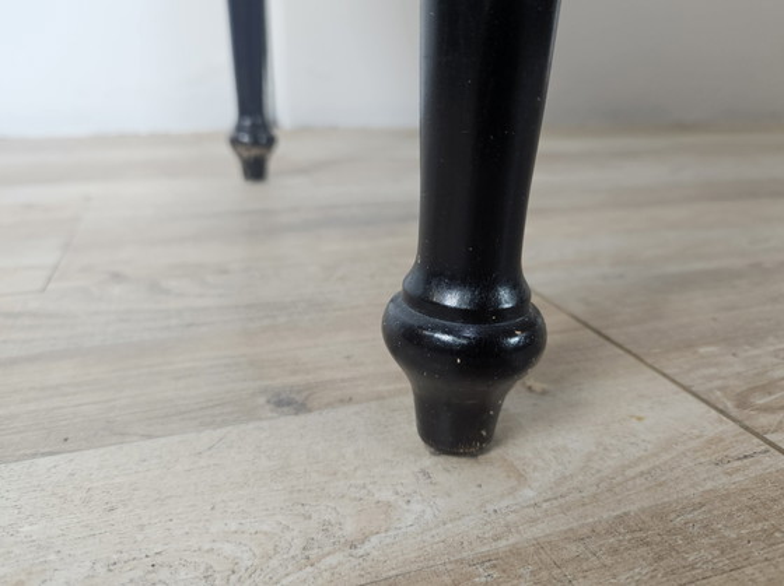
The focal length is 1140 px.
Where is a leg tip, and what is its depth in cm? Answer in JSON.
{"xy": [457, 424], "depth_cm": 37.6}
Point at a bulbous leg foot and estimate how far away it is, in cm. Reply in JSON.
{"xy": [461, 371], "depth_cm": 35.3}
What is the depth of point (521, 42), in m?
0.329
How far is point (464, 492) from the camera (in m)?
0.367
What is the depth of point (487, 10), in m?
0.325
